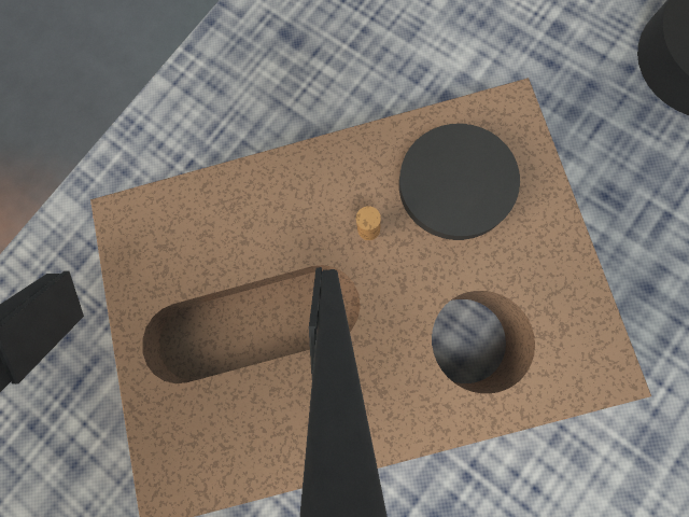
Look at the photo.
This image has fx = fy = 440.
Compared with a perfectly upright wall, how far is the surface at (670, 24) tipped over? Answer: 90°.
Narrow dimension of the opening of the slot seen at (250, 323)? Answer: 3 centimeters.
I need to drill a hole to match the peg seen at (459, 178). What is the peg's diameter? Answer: 4 centimeters.
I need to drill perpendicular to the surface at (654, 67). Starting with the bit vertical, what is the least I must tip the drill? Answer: 90°.
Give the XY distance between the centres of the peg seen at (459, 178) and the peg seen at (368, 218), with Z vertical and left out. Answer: 4 centimeters.
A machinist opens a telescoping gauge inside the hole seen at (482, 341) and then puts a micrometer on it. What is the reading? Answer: 4 centimeters.
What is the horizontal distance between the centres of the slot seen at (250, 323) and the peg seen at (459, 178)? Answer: 10 centimeters.
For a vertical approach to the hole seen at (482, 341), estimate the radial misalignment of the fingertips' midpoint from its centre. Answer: 9 centimeters.
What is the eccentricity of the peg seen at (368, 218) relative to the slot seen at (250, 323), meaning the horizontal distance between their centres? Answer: 6 centimeters.
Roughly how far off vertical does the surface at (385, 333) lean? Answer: 90°.
